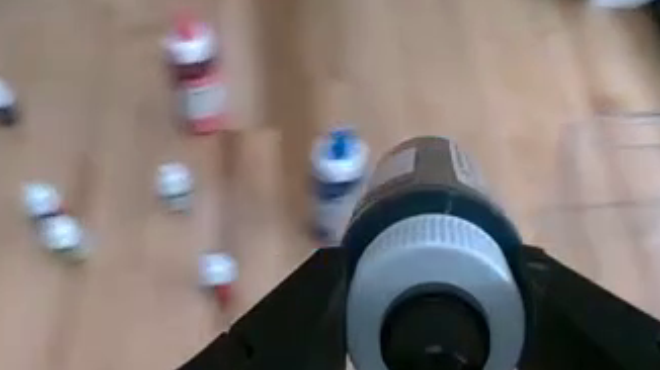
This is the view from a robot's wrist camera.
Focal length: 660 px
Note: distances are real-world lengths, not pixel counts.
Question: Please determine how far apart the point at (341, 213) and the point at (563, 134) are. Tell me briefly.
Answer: 0.222 m or so.

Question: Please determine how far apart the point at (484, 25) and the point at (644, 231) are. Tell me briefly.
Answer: 0.235 m or so.

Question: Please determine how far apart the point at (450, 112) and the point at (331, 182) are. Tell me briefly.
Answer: 0.186 m or so.

